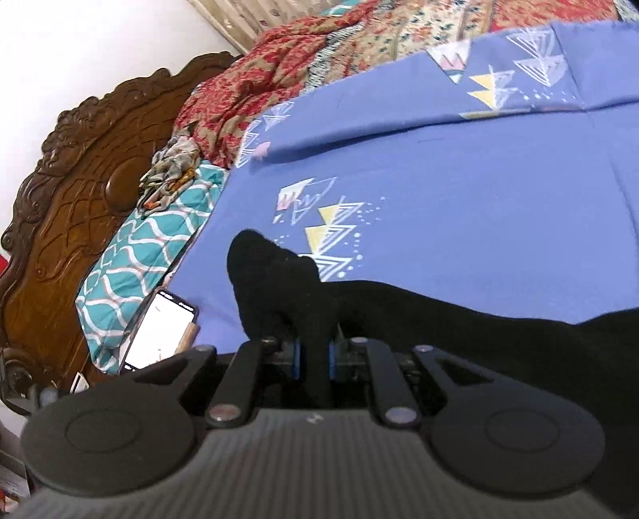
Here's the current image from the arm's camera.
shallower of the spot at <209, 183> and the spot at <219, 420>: the spot at <219, 420>
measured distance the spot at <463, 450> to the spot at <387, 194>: 31.6 cm
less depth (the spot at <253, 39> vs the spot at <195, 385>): the spot at <195, 385>
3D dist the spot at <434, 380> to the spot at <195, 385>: 6.1 cm
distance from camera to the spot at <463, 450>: 4.1 cm
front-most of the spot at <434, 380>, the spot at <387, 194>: the spot at <434, 380>
